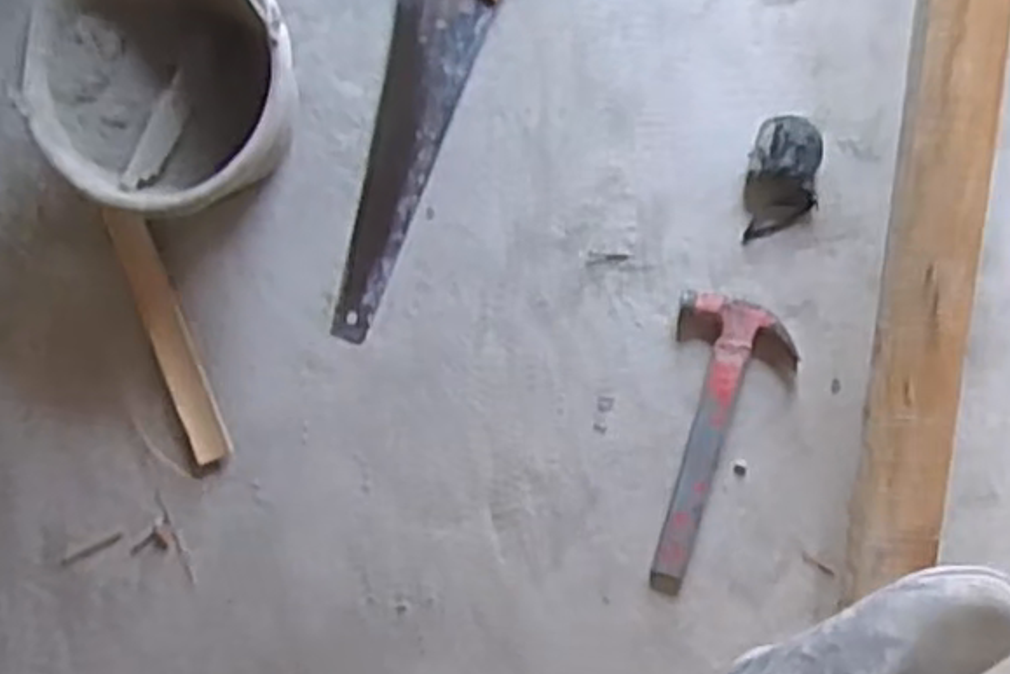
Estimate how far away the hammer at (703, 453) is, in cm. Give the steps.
Edges: (711, 294), (678, 594)
True span parallel to the image plane ≈ 29.6 cm
Apparent span = √((711 − 678)² + (594 − 294)²) = 302 px
Focal length ≈ 1070 px
Depth = focal length × true span / apparent span = 1070 × 29.6 / 302 = 104.9 cm
